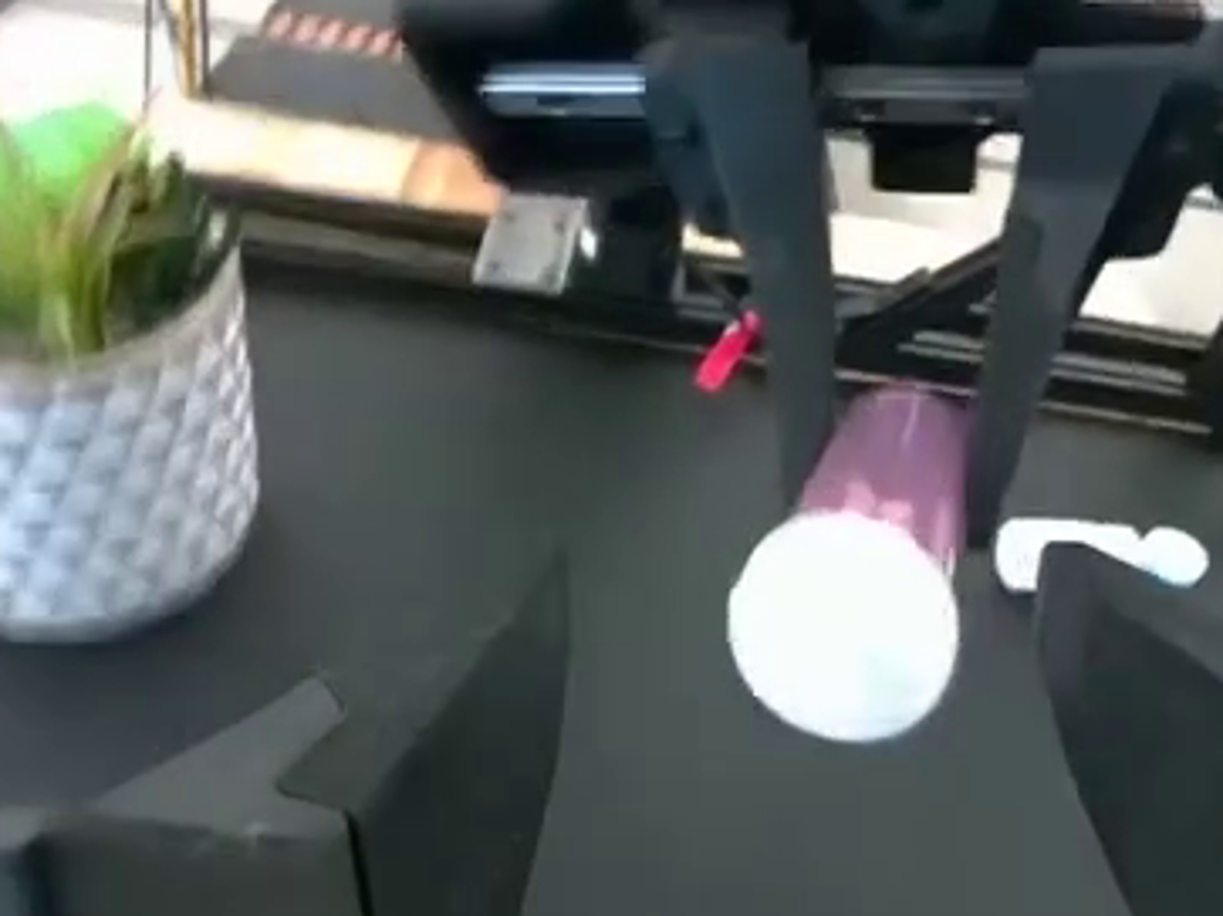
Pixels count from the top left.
The white cap at x=846, y=623 has a width of 1.0 in.
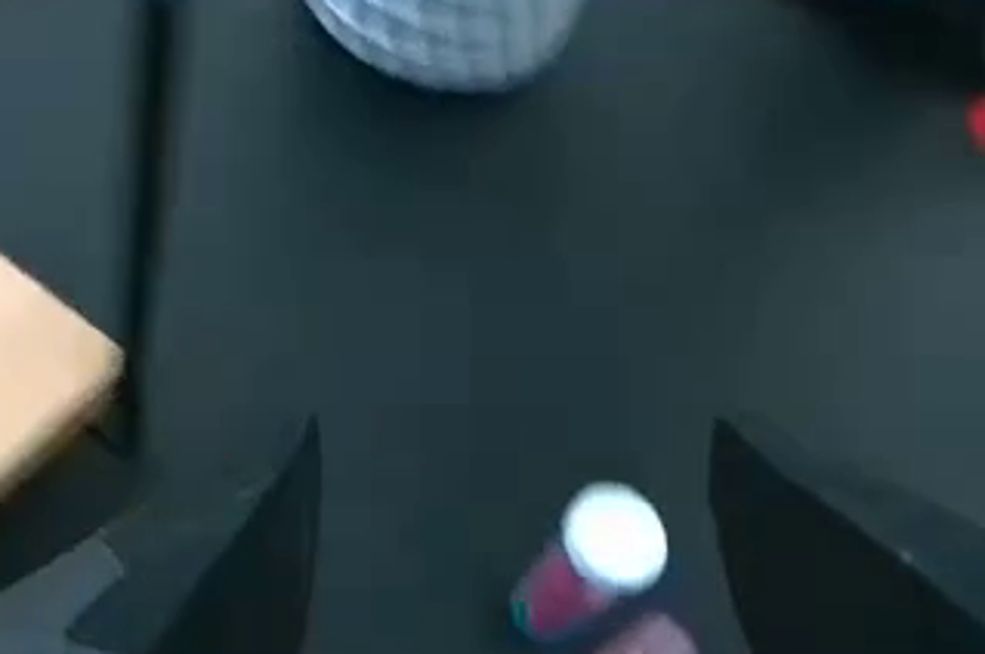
The pink bottle at x=600, y=562 has a width of 1.0 in.
